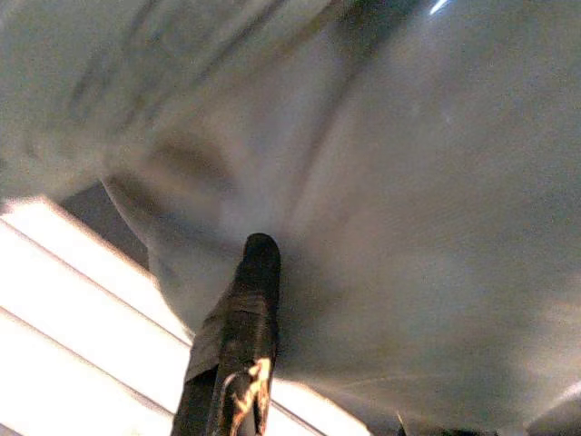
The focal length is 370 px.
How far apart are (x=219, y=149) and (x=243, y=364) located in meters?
0.061

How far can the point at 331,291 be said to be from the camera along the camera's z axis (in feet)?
0.303

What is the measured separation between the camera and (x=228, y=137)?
99 mm

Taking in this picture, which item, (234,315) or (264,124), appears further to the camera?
(264,124)

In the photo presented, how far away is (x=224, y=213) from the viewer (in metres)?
0.112

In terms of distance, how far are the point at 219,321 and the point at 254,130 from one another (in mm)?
51

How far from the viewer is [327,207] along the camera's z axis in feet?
0.304

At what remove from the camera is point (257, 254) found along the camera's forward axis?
0.307ft

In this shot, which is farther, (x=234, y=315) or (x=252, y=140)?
(x=252, y=140)

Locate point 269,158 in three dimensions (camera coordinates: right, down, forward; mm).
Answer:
(-6, -16, 101)

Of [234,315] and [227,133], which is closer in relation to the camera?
[234,315]

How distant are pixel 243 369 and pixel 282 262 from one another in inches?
1.57

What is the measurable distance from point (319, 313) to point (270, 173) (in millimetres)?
40

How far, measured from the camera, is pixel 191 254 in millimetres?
118

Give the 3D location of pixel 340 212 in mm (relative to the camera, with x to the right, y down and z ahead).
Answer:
(12, -1, 91)

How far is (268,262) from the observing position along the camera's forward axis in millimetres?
91

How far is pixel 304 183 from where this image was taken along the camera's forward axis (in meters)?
0.097

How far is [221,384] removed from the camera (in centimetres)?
5.9

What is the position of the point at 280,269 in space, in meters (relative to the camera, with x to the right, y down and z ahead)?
(-0.003, 0.014, 0.096)
